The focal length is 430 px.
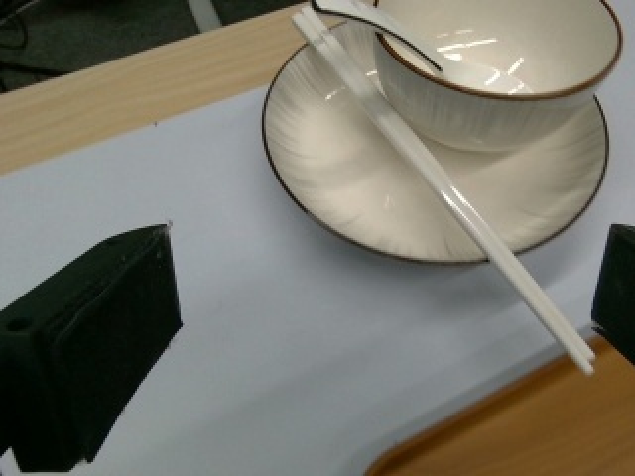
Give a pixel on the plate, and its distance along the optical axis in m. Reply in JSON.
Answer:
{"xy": [374, 189], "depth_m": 0.234}

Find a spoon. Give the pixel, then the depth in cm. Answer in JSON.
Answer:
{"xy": [383, 30], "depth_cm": 19.0}

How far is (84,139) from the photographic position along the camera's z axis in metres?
0.301

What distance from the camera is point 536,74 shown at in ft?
0.719

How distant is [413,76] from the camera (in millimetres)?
183

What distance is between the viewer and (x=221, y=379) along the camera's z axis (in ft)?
0.656

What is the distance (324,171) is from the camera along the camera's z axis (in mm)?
242

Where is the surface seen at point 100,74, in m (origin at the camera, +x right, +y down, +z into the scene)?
(-0.163, -0.124, 0.341)

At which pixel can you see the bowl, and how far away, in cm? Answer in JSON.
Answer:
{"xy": [495, 116], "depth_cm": 17.8}

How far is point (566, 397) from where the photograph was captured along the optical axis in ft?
0.571

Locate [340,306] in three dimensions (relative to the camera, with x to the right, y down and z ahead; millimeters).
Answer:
(12, 34, 211)

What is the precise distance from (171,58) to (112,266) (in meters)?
0.316

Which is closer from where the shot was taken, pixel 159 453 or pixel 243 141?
pixel 159 453

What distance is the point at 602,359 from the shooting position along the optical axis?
180mm

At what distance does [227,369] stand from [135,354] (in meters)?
0.132

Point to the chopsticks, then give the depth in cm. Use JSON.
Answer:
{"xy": [453, 199], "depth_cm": 19.0}

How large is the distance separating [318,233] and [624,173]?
0.177 m

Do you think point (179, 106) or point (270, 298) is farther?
point (179, 106)

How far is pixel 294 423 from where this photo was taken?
18.8 cm

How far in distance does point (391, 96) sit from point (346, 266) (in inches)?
3.50
